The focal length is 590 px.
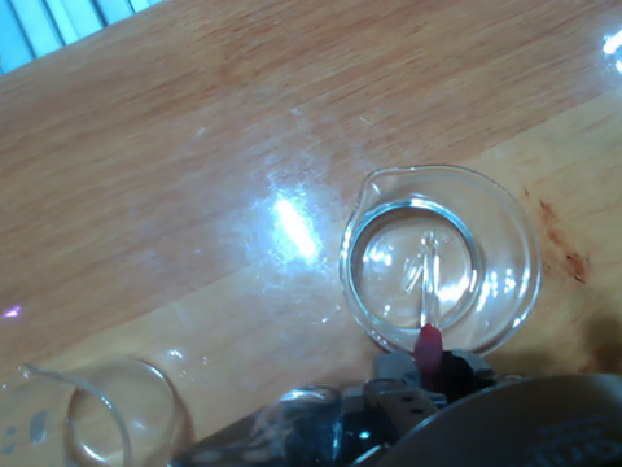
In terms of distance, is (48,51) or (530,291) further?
(48,51)

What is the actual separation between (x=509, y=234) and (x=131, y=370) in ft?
0.741

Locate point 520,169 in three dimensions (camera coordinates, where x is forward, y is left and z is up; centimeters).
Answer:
(33.6, -12.1, 3.7)

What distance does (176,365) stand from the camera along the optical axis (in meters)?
0.332

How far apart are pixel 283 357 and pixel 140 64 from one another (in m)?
0.190

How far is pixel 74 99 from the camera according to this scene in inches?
13.72

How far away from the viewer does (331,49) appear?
0.346m

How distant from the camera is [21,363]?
0.334 metres

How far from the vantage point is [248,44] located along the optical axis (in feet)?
1.142

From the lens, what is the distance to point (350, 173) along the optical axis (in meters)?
0.339

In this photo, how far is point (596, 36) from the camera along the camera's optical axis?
0.342m

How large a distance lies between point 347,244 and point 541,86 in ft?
0.480

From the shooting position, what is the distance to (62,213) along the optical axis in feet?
1.122

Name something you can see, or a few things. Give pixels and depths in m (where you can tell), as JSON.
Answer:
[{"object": "liquid", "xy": [402, 280], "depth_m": 0.327}, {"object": "beaker", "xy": [441, 260]}, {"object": "dropper", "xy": [426, 301], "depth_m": 0.326}]

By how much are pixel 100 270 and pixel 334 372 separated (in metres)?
0.145

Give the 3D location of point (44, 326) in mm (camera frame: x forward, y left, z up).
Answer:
(336, 150, -52)
